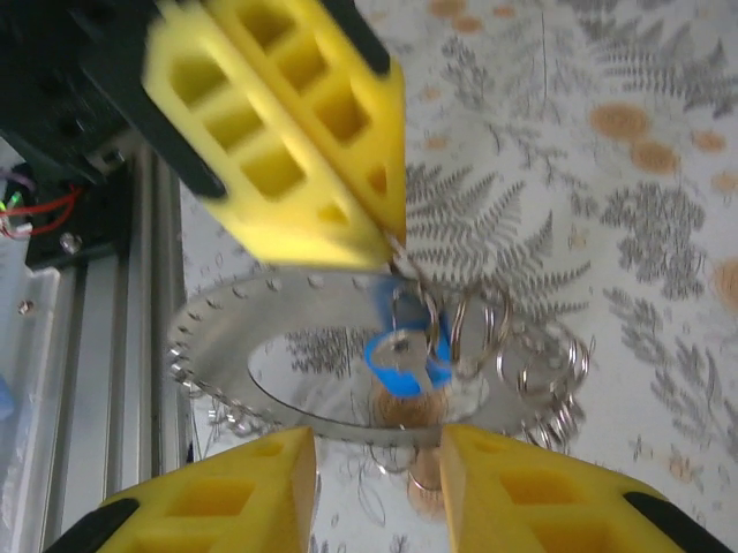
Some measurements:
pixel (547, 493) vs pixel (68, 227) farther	Pixel (68, 227)
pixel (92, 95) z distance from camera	4.3 inches
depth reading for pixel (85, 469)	9.1 inches
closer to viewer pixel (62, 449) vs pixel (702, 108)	Pixel (62, 449)
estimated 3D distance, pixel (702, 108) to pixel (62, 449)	18.1 inches
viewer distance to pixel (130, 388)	10.0 inches
